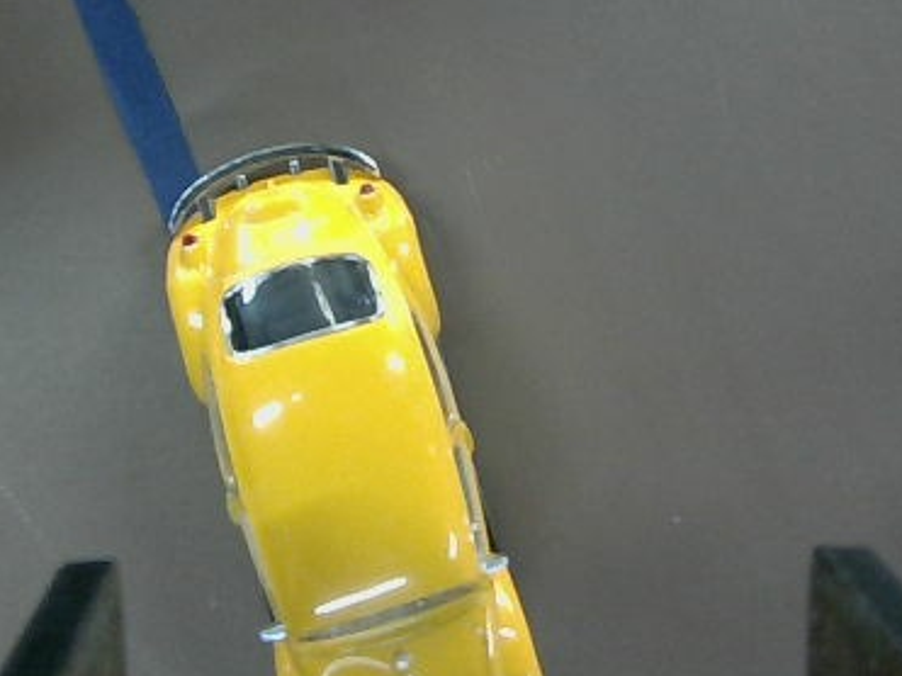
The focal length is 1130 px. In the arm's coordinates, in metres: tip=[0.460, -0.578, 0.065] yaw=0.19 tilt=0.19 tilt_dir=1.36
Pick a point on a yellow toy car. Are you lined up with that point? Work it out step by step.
Yellow toy car: at (302, 295)
Going straight down, the gripper lands at: (436, 537)
Offset right in the image ≈ -0.021 m
Offset up in the image ≈ 0.040 m
Image right, in the arm's axes = (cos(yaw), sin(yaw)) = (cos(0.19), sin(0.19)) = (0.982, 0.189)
Image up, in the arm's axes = (-sin(yaw), cos(yaw)) = (-0.189, 0.982)
Move = offset right * image right + offset up * image up = -0.021 * (0.982, 0.189) + 0.040 * (-0.189, 0.982) = (-0.028, 0.035) m
Target = tip + move = (0.460, -0.578) + (-0.028, 0.035) = (0.432, -0.543) m
Length of the move = sqrt((-0.028)^2 + 0.035^2) = 0.045 m
Lined up (within 0.02 m)? 0.045 >= 0.02, so no
